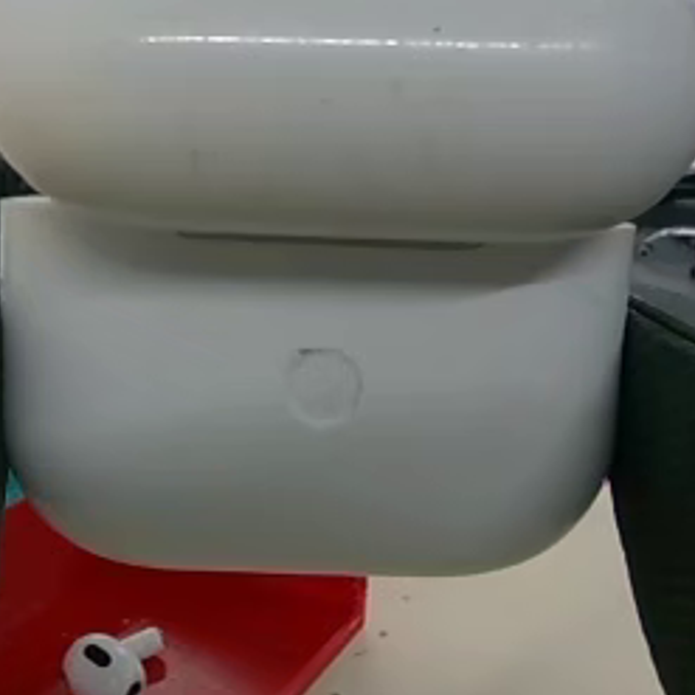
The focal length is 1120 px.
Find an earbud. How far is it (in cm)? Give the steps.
Position in the image: (102, 668)
Edge pixels: (71, 645), (145, 678)
Apparent span = √((145 − 71)² + (678 − 645)²) = 81 px
Actual span ≈ 2.1 cm
Distance from the camera = focal length × actual span ÷ apparent span = 1120 × 2.1 ÷ 81 = 29.0 cm
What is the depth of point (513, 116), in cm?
7.5
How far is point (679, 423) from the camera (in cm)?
8.2
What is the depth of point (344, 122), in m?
0.076
